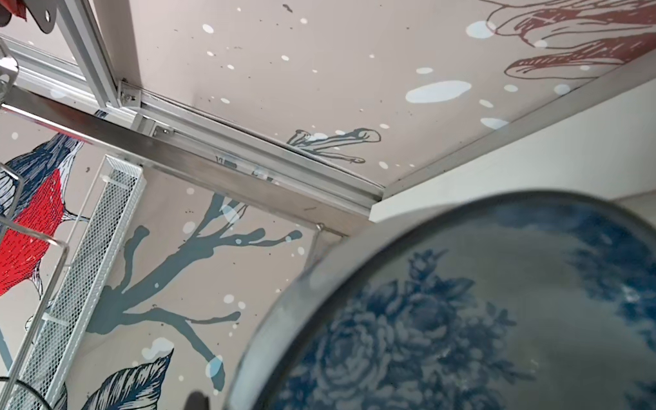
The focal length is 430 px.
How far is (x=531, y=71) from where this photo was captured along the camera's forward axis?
369 millimetres

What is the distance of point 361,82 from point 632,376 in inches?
14.30

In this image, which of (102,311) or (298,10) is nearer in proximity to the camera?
(298,10)

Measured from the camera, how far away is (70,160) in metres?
0.584

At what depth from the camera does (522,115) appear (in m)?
0.423

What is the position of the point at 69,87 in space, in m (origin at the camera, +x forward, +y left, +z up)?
(0.574, 0.387, 0.164)

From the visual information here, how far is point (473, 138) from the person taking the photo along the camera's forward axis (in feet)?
1.572

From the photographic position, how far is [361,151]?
23.37 inches

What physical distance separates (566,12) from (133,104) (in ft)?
1.699

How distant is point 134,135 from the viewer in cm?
19.3

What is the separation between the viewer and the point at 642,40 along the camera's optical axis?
0.315m

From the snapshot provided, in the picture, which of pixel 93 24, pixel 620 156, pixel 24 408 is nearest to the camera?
pixel 620 156

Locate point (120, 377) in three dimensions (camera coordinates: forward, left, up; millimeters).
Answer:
(569, 286, -222)

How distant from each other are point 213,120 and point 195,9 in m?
0.238

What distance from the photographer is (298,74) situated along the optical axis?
466 millimetres

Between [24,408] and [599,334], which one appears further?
[24,408]

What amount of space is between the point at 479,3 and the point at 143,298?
1.714 feet
